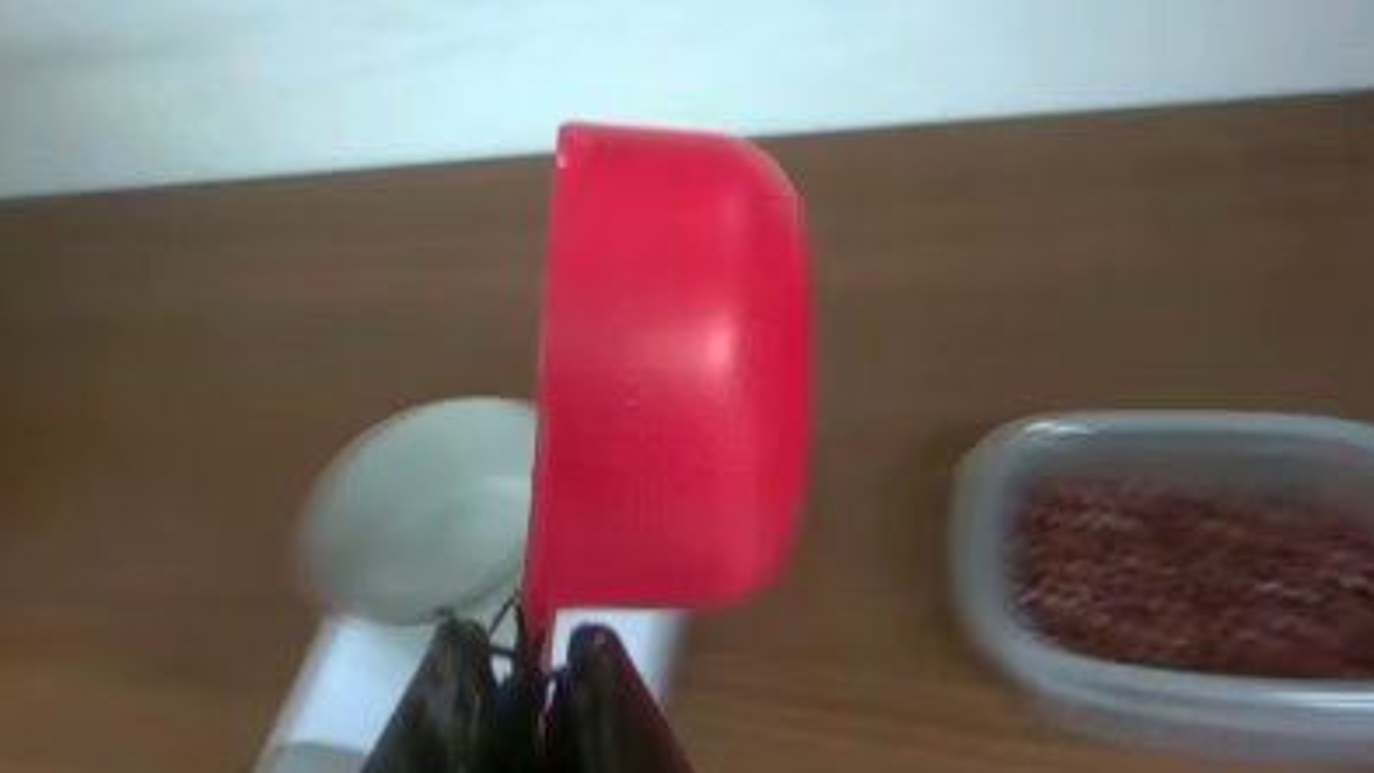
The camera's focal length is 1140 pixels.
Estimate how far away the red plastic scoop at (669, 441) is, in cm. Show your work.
Real span: about 4.1 cm
Edge pixels: (659, 607), (690, 133)
Span in pixels = sqrt((690 - 659)^2 + (607 - 133)^2) = 475 px
Depth = focal length * real span / span in pixels = 1140 * 4.1 / 475 = 9.8 cm
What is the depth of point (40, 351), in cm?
80.6
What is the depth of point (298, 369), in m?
0.713
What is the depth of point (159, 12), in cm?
82.3
